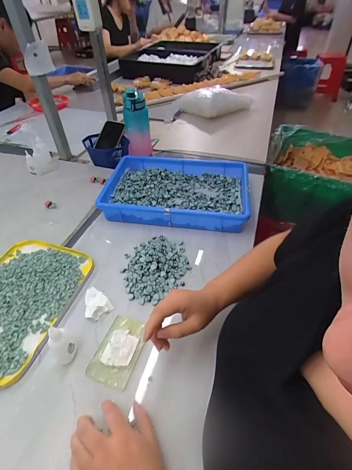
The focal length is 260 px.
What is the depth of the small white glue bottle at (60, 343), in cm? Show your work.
Opposite edges: (62, 328), (62, 365)
Physical size ≈ 5.7 cm
Size in the image = 365 − 328 = 37 px
Distance = focal length × physical size ÷ size in the image = 260 × 5.7 ÷ 37 = 40.1 cm
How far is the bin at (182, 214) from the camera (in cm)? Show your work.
Opposite edges: (101, 191), (250, 202)
Physical size ≈ 40.4 cm
Size in the image = √((250 − 101)² + (202 − 191)²) = 149 px
Distance = focal length × physical size ÷ size in the image = 260 × 40.4 ÷ 149 = 70.5 cm
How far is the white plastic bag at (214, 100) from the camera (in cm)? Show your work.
Opposite edges: (178, 108), (249, 96)
Physical size ≈ 32.3 cm
Size in the image = √((249 − 178)² + (108 − 96)²) = 72 px
Distance = focal length × physical size ÷ size in the image = 260 × 32.3 ÷ 72 = 116.6 cm
